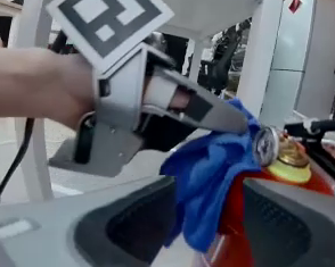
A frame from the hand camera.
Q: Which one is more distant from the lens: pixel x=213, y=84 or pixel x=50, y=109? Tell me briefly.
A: Probably pixel x=213, y=84.
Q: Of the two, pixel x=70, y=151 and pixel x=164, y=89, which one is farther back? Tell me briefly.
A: Pixel x=70, y=151.
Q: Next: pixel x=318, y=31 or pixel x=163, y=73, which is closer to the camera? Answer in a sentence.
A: Pretty sure it's pixel x=163, y=73.
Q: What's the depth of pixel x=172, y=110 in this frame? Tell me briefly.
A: Somewhere near 14.4 cm.
